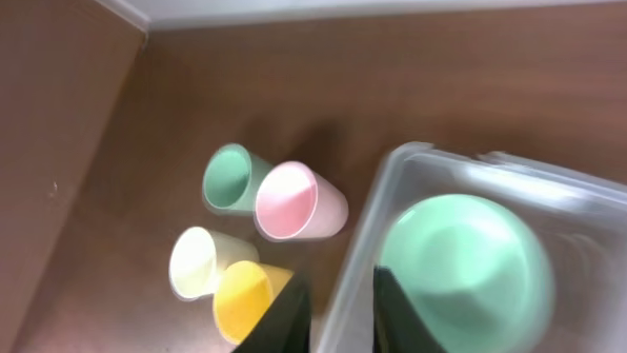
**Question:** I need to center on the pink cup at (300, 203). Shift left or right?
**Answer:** Left

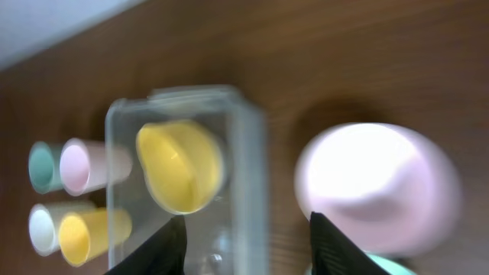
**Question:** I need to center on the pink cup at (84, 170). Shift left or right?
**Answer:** Left

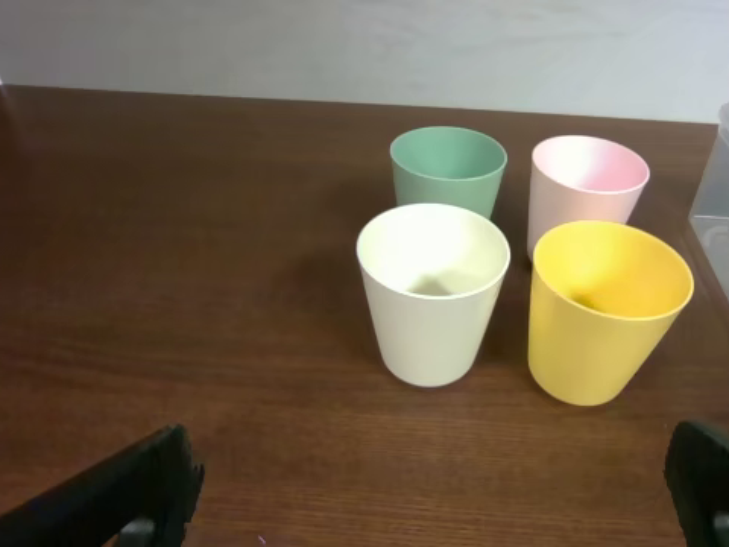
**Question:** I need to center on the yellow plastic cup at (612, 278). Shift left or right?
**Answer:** Right

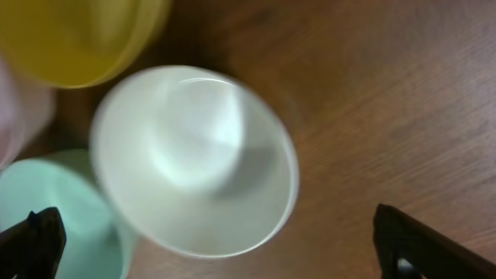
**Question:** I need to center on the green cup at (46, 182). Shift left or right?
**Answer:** Left

